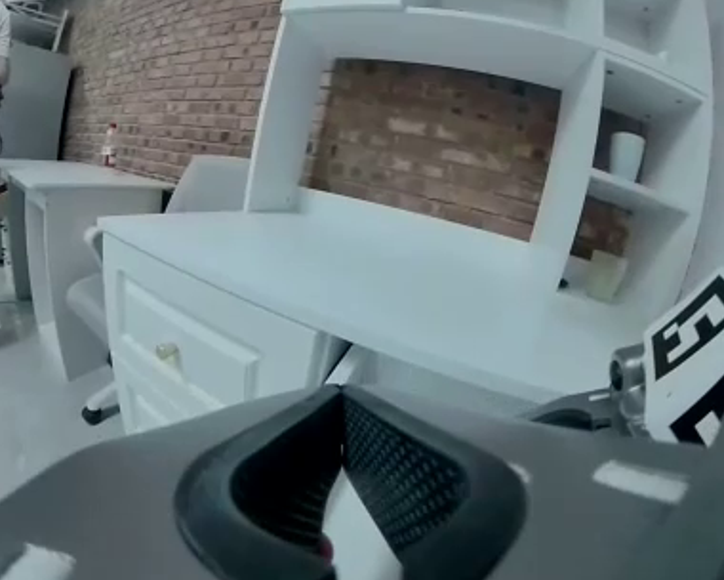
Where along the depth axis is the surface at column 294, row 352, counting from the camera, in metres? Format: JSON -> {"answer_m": 0.272}
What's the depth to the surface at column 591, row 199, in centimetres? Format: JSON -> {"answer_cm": 69.3}
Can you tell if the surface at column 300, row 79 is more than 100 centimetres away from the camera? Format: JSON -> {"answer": false}
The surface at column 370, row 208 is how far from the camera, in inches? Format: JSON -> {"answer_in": 31.4}
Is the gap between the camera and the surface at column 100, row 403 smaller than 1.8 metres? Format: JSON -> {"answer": true}
